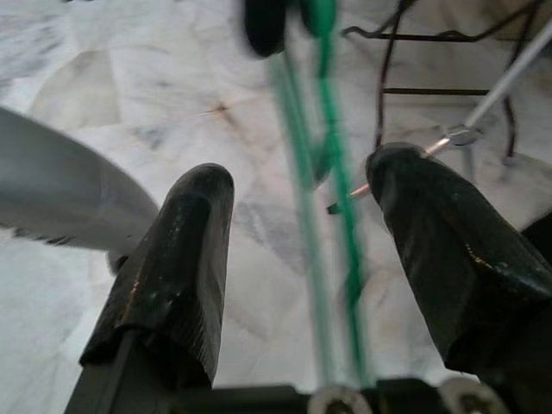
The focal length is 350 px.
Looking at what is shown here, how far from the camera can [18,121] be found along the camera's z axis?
29.8cm

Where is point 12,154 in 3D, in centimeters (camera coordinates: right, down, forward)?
(-21.2, -3.7, 27.7)

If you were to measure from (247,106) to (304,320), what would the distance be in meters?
0.672

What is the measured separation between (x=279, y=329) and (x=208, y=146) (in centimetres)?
54.7

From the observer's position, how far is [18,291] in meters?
0.795

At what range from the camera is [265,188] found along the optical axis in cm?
97.5

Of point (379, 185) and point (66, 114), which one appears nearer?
point (379, 185)

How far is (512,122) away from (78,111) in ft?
4.417

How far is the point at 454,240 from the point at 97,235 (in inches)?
15.49

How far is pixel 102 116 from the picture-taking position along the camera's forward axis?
1.025 m

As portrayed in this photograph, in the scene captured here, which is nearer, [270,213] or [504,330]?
[504,330]

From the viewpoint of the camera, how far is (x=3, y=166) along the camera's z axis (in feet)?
0.891

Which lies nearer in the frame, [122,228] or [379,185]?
[379,185]

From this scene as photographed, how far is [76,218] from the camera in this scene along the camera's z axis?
0.341 m

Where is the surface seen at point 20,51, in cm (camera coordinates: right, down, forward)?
(-81.9, -47.8, 111.0)

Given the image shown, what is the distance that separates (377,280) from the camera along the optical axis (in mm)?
889

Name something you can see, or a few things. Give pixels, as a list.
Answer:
- green wire (349,238)

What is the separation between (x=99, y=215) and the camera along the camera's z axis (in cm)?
36.0
